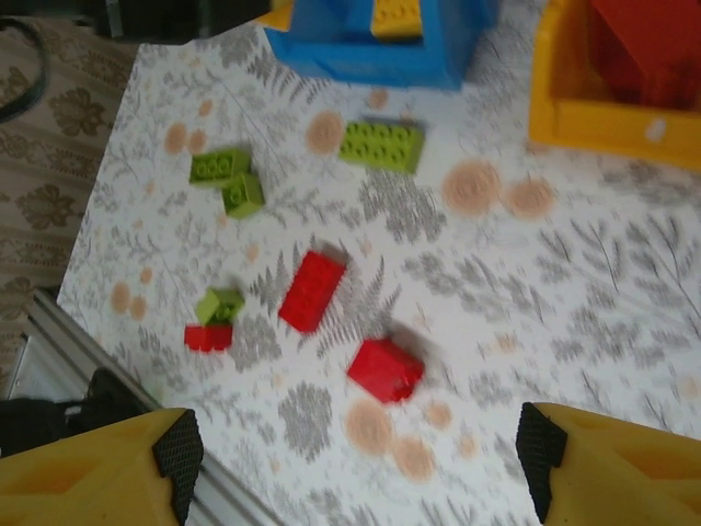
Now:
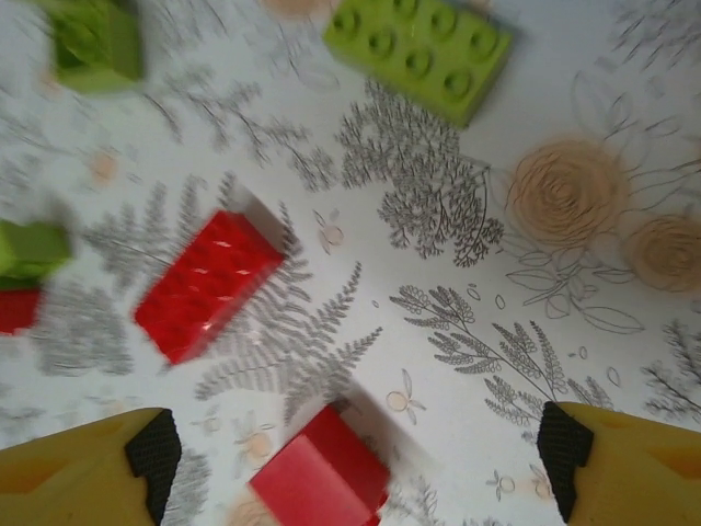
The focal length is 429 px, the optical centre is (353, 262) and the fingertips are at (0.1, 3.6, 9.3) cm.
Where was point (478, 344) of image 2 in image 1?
[449, 278]
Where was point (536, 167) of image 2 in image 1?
[451, 180]
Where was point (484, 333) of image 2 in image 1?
[451, 271]
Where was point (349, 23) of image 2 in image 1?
[347, 147]
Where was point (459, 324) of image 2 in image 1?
[438, 271]
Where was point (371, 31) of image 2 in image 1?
[356, 147]
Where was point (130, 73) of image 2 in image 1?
[259, 202]
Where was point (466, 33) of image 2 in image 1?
[395, 134]
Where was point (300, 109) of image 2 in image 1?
[339, 193]
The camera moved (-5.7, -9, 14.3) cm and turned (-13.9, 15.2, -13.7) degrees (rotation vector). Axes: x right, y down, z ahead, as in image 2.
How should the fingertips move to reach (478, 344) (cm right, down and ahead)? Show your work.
Match in image 1: (449, 278)
Lens distortion: small
Without the rotation = (449, 278) rotated by (13.9, -15.2, 13.7) degrees = (341, 183)
Disparity in y = 183 - 344 = -161 px
Pixels from centre = 183 - 262 = -79 px
Depth = (focal length · move down - pixels from centre · move ahead) / disparity = (429 · (-9) - (-79) · 14.3) / (-161) = (-3861 - (-1129.7)) / (-161) = -2731.3 / (-161) = 17.0 cm
Right of the camera = (x - centre x) · depth / focal length = (478 - 353) · 17.0 / 429 = 5.0 cm
Down from the camera = (y - centre y) · depth / focal length = (344 - 262) · 17.0 / 429 = 3.2 cm
From the fingertips = (right, down, depth) - fingertips = (5.0, 3.2, 17.0) - (0.1, 3.6, 9.3) = (4.9, -0.4, 7.7) cm
Would the fingertips close on that exact spot? no
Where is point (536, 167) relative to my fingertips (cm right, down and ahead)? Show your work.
Match in image 1: (451, 180)
Lens distortion: small
Without the rotation = (451, 180) rotated by (13.9, -15.2, 13.7) degrees = (369, 83)
Disparity in x = 369 - 536 = -167 px
Pixels from centre = 369 - 353 = 16 px
Depth = (focal length · move right - pixels from centre · move ahead) / disparity = (429 · (-5.7) - 16 · 14.3) / (-167) = (-2445.3 - 228.8) / (-167) = -2674.1 / (-167) = 16.0 cm
Right of the camera = (x - centre x) · depth / focal length = (536 - 353) · 16.0 / 429 = 6.8 cm
Down from the camera = (y - centre y) · depth / focal length = (167 - 262) · 16.0 / 429 = -3.5 cm
From the fingertips = (right, down, depth) - fingertips = (6.8, -3.5, 16.0) - (0.1, 3.6, 9.3) = (6.7, -7.1, 6.7) cm
Would the fingertips close on that exact spot? no
